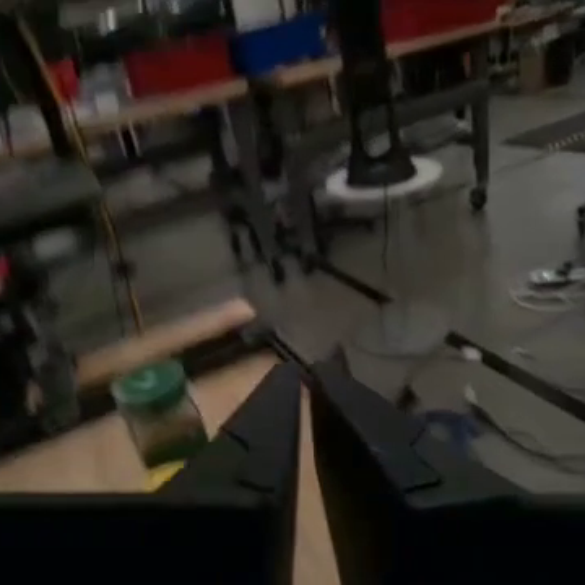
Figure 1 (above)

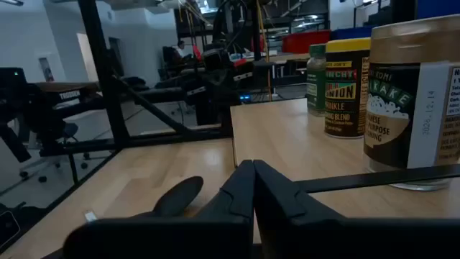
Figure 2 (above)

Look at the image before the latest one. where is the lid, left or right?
left

